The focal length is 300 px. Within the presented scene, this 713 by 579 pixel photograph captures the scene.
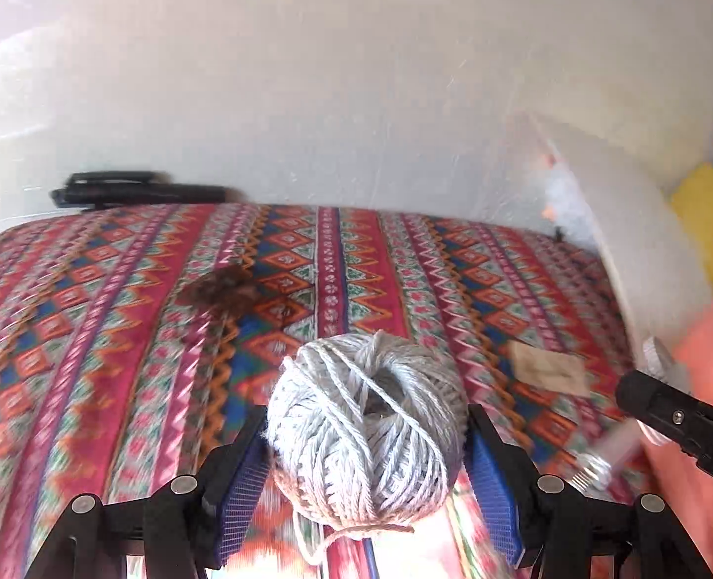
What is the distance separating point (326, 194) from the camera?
1.779 ft

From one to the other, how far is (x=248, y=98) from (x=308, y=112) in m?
0.105

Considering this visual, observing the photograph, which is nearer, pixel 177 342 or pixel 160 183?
pixel 177 342

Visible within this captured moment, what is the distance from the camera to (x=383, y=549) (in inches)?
5.05

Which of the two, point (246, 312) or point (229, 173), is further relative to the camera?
point (229, 173)

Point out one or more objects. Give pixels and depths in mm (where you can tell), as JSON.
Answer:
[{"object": "white textured wall", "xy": [322, 103]}, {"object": "patterned tablecloth", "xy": [352, 276], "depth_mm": 334}]

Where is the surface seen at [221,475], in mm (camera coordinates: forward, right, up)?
(67, -37, -49)

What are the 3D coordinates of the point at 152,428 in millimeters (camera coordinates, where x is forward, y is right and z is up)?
(166, -143, -93)

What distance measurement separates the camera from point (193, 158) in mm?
470

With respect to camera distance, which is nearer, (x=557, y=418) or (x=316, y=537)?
(x=316, y=537)

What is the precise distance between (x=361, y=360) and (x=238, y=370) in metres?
0.158

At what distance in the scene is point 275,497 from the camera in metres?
0.148

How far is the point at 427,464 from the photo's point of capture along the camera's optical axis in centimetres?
7.8

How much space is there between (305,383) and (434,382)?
0.041 m

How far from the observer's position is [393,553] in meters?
0.127

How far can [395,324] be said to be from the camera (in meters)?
0.281

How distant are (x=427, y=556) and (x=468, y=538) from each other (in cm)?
2.8

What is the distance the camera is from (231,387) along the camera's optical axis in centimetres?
20.6
